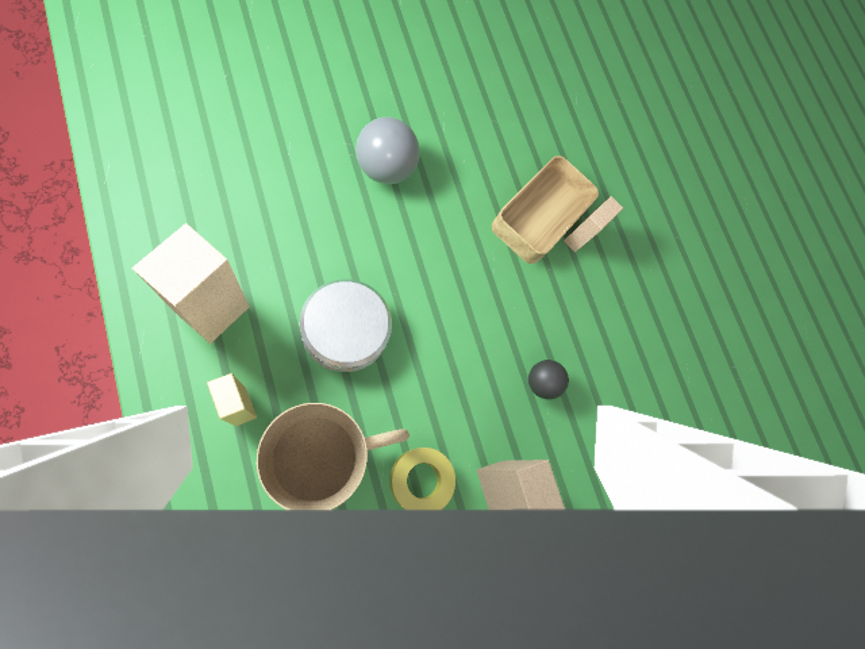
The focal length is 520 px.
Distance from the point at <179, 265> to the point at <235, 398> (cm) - 11 cm
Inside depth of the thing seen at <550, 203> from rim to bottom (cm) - 3 cm
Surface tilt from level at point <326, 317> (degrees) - 0 degrees
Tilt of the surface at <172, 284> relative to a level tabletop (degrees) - 0 degrees
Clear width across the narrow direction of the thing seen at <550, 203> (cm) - 6 cm
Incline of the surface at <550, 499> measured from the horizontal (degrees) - 0 degrees
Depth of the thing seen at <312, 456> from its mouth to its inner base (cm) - 10 cm
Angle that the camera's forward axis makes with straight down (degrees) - 19 degrees
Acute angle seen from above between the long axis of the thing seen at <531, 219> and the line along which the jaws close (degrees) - 48 degrees
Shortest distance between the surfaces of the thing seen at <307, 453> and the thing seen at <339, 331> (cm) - 4 cm
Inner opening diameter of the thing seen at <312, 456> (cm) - 8 cm
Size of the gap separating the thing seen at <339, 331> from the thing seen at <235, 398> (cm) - 6 cm
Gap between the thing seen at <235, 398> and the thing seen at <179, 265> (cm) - 5 cm
